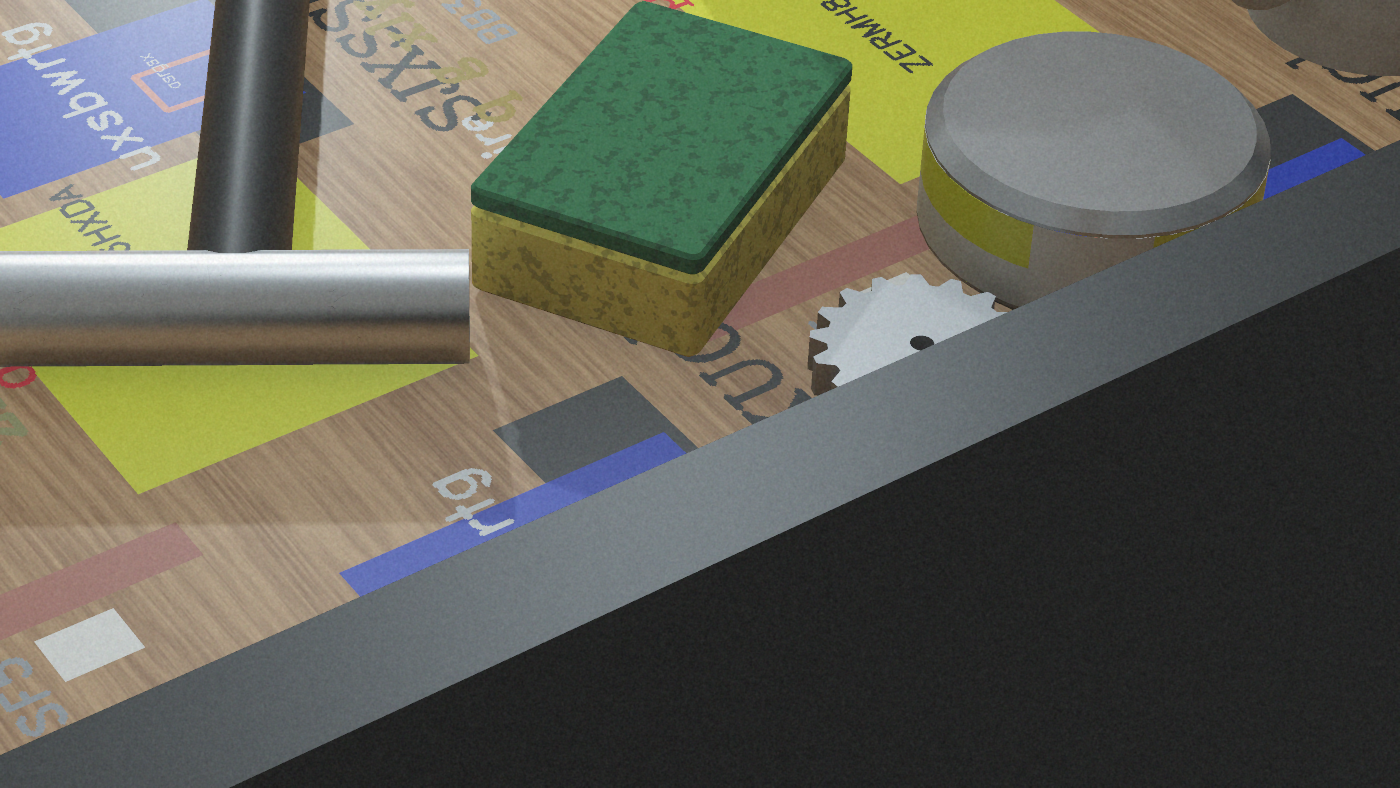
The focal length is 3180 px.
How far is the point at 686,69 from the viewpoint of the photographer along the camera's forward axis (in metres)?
0.797

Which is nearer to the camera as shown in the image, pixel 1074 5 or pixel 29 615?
pixel 29 615

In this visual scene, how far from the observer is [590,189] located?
0.756 metres

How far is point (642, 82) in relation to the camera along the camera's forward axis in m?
0.792

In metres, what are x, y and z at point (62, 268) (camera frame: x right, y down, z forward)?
(-0.147, -0.029, 0.734)

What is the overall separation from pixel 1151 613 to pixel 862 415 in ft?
0.248

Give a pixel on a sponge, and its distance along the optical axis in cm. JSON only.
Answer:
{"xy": [660, 177], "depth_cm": 76.1}

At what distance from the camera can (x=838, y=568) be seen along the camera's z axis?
0.434m

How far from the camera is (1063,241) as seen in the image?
0.754 meters

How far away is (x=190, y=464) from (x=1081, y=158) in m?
0.225

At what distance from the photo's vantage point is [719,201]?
0.755 m

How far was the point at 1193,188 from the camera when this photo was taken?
0.760 m

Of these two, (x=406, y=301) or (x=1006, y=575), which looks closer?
(x=1006, y=575)

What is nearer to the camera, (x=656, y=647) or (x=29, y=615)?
(x=656, y=647)

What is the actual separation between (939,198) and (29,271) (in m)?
0.218

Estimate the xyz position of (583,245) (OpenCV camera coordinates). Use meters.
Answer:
(-0.027, -0.035, 0.751)

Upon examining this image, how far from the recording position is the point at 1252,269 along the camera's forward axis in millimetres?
470

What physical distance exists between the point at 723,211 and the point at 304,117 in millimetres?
137
